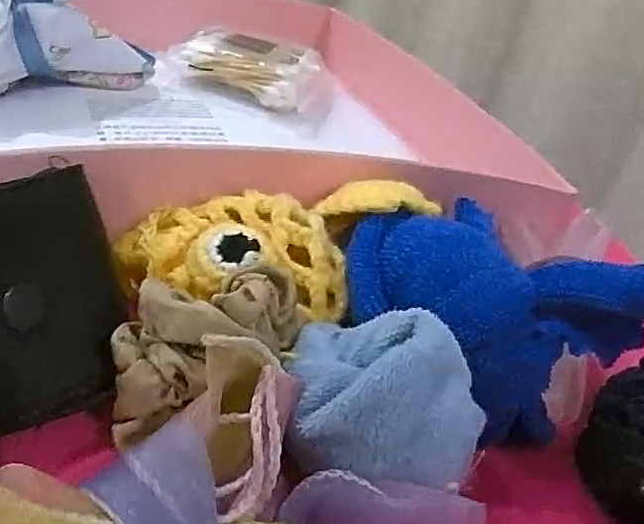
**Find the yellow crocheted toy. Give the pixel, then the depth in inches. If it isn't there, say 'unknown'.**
(233, 245), 7.0 inches

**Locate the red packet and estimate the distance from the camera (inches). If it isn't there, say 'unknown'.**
unknown

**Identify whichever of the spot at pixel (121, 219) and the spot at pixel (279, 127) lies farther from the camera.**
Of the two, the spot at pixel (121, 219) and the spot at pixel (279, 127), the farther is the spot at pixel (279, 127).

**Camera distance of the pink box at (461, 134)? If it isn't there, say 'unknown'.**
The pink box at (461, 134) appears at a camera distance of 12.7 inches.

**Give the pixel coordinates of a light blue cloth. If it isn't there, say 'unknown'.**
(381, 384)

